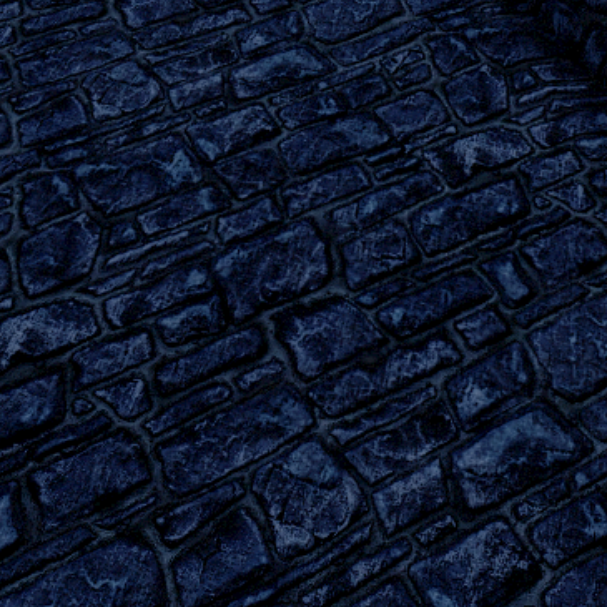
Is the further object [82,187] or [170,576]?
[82,187]

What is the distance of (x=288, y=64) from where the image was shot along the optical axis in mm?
4564

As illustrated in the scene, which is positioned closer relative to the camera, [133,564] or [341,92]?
[133,564]

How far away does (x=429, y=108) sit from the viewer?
14.3 ft

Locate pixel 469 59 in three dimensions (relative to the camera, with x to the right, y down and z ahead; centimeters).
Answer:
(145, -210, 459)

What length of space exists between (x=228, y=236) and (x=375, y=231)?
3.44ft

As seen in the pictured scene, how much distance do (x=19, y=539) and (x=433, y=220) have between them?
10.8 ft

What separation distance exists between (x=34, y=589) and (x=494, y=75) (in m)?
4.91

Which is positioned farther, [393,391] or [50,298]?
[50,298]

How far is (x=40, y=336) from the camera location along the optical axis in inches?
138

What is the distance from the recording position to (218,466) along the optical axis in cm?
314

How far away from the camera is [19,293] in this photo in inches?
144

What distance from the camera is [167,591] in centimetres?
286

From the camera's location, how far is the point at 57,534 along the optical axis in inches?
118

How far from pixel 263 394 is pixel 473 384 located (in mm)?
1333

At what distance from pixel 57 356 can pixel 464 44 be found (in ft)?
13.6

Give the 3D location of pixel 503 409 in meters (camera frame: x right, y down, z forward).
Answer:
(1.26, 0.67, 3.27)

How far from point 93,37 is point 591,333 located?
15.2ft

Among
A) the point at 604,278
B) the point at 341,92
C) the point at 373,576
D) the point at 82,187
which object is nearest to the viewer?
the point at 373,576

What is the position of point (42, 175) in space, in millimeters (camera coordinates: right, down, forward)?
(-1929, -945, 4075)

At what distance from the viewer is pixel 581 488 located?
3.06 metres

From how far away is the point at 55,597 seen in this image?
2.86 metres

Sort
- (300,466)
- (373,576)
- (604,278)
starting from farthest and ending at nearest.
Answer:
(604,278), (300,466), (373,576)
